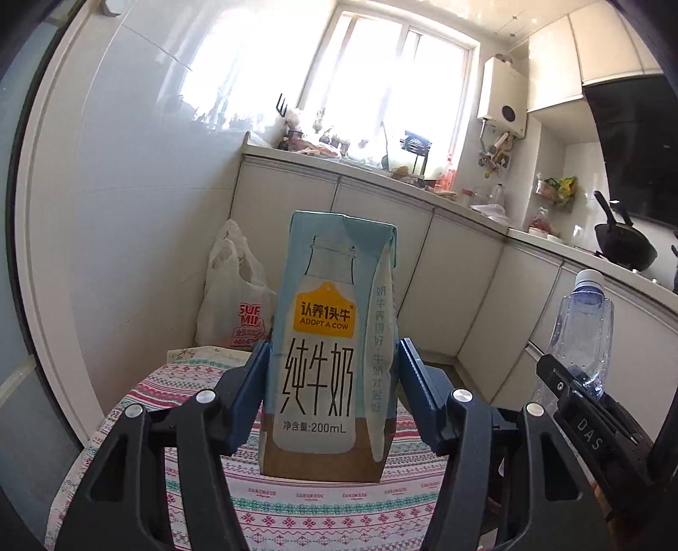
The milk carton width?
A) 10.4cm B) 5.2cm
B
